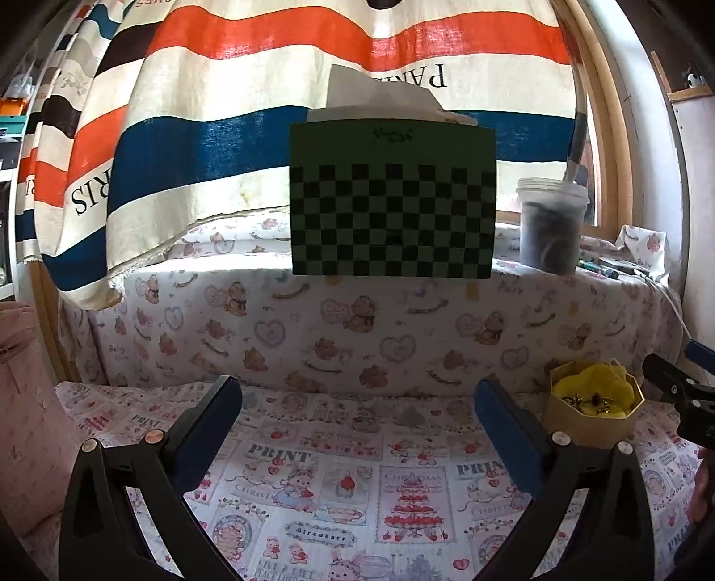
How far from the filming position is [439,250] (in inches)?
8.48

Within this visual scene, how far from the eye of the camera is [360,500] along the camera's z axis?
0.522 ft

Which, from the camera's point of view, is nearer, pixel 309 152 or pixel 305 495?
pixel 305 495

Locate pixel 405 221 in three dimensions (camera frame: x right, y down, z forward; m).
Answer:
(0.039, -0.061, 0.210)

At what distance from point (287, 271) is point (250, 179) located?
100mm

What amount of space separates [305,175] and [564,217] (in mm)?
271

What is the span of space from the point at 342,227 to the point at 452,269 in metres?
0.10

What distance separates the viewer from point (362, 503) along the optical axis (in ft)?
0.52

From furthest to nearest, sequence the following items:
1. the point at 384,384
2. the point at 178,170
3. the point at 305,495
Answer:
the point at 384,384
the point at 178,170
the point at 305,495

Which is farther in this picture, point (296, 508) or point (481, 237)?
point (481, 237)

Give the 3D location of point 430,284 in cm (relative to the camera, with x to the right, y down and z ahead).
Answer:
(6.9, -1.3, 24.7)

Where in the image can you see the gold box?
[592, 422]

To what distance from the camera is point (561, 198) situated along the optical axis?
21.8 centimetres

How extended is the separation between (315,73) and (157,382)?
448mm

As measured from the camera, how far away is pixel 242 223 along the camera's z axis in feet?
1.17

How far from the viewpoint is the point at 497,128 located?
0.819 feet

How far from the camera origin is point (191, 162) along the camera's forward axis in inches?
7.82

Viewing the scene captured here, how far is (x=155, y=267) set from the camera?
0.29 m
